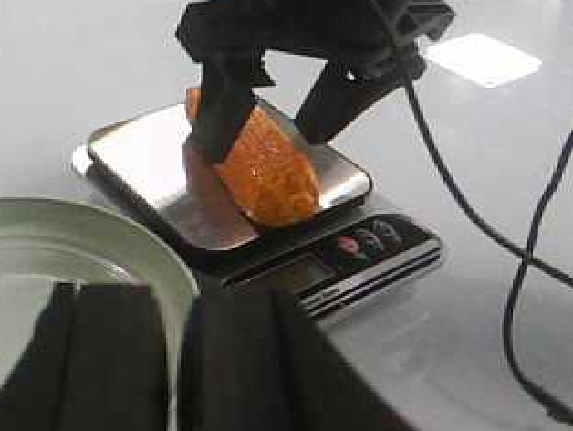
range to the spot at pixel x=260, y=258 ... 49.7 centimetres
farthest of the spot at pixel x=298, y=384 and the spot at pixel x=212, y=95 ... The spot at pixel x=212, y=95
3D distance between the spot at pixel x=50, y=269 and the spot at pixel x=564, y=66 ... 49.9 centimetres
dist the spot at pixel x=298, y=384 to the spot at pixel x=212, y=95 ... 34.9 centimetres
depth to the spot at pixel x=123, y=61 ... 71.4 centimetres
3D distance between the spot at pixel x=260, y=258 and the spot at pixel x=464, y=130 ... 25.4 centimetres
